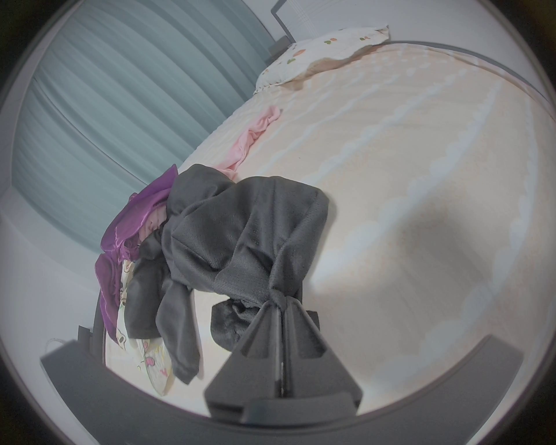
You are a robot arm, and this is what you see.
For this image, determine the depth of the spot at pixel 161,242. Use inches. 7.5 inches from the camera.
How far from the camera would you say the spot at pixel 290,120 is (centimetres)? It's 23.6 centimetres away.
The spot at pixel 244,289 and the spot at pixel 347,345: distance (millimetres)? 72 millimetres
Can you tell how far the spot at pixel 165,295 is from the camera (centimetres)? I'd estimate 15.1 centimetres.
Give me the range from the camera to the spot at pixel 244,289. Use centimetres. I'd say 9.5 centimetres.
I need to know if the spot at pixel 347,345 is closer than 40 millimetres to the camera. no
